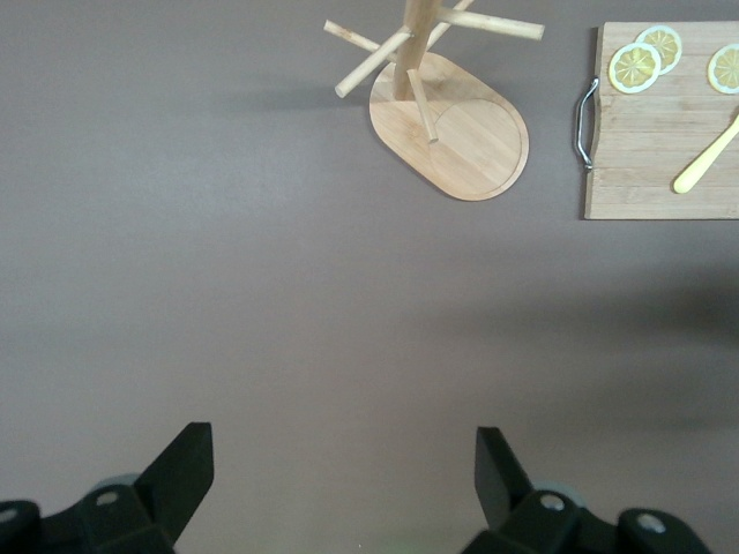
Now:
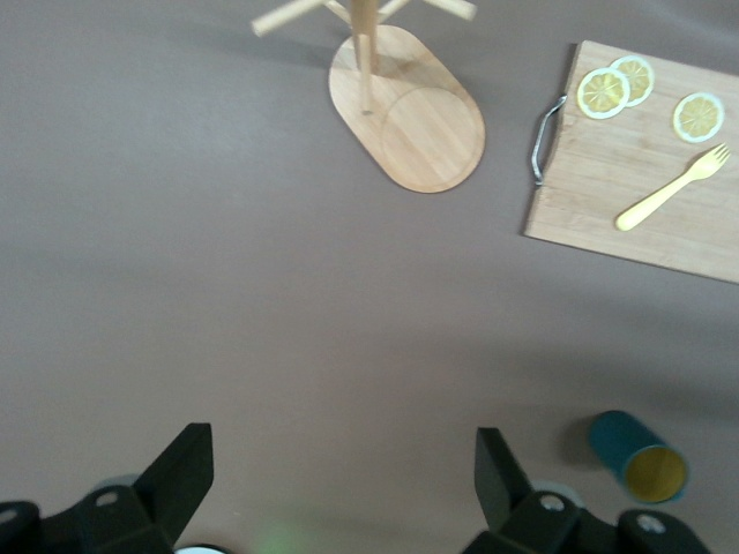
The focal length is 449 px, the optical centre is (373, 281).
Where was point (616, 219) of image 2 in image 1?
[672, 184]
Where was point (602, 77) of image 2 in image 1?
[630, 53]
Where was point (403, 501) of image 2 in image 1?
hidden
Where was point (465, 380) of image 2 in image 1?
[556, 370]
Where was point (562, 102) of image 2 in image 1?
[596, 85]
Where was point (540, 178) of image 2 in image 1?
[589, 161]
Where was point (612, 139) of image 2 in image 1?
[652, 108]
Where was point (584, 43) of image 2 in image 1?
[606, 25]
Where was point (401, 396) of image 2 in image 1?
[497, 399]
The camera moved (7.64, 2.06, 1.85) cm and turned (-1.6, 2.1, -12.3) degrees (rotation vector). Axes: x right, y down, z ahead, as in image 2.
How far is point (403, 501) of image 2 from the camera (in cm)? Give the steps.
In image 1: hidden, so can't triangulate
Depth by eye ~ 66.3 cm
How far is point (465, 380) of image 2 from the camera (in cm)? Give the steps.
In image 1: (556, 370)
Lens distortion: small
Without the rotation = (556, 370) rotated by (1.6, -2.1, 12.3) degrees = (515, 390)
Parallax in x = 515 - 465 = 50 px
Pixels from centre = 515 - 373 = 142 px
Depth = (focal length * move right - pixels from centre * move ahead) / parallax = (449 * 7.64 - 142 * 1.85) / 50 = (3430.36 - 262.7) / 50 = 3167.66 / 50 = 63.4 cm
